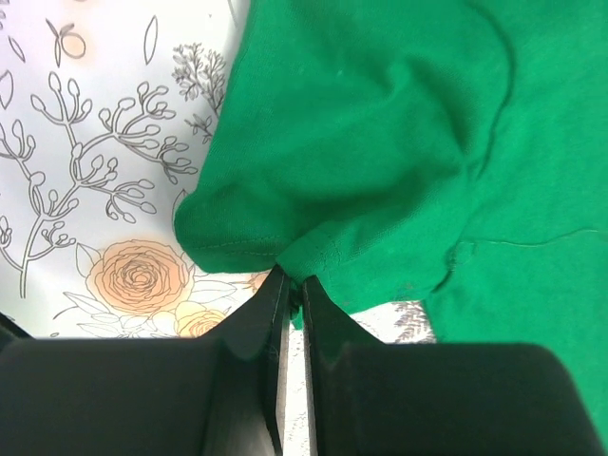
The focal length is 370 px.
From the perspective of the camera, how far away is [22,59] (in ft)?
0.366

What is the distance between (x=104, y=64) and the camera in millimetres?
116

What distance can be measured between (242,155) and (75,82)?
0.058 meters

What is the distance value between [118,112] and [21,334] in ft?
0.348

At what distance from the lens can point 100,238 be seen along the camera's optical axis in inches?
5.65

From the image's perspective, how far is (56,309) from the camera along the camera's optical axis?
0.154m

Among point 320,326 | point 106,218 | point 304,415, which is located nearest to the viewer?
point 320,326

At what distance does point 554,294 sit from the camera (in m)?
0.214

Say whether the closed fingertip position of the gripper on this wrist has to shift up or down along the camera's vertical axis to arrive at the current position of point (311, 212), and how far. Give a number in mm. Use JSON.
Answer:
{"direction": "up", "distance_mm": 26}

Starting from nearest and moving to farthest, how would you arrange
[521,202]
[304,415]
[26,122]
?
1. [26,122]
2. [521,202]
3. [304,415]

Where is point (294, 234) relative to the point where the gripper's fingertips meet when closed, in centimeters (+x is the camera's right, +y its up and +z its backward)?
(0.0, 1.7, -0.6)

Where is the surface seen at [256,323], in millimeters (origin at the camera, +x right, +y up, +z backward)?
(-10, -22, -89)

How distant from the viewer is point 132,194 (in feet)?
0.453

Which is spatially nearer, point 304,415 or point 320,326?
point 320,326

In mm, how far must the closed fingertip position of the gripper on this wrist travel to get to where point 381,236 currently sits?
41

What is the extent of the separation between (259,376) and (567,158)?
0.582 ft

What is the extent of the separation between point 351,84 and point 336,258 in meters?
0.068

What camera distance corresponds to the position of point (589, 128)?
16.5 cm

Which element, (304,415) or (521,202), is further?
(304,415)

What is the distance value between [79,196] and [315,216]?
9.0 centimetres

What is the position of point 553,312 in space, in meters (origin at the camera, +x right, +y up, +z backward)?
(0.154, -0.048, -0.220)

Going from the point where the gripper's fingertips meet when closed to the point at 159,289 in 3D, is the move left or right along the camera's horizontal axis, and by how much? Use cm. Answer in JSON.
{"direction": "left", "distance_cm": 5.8}

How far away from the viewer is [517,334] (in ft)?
0.728

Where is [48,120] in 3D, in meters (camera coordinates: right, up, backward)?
(-0.081, 0.036, -0.121)

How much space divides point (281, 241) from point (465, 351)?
0.124 m

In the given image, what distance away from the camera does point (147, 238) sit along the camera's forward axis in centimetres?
14.8

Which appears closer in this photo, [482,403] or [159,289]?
[482,403]
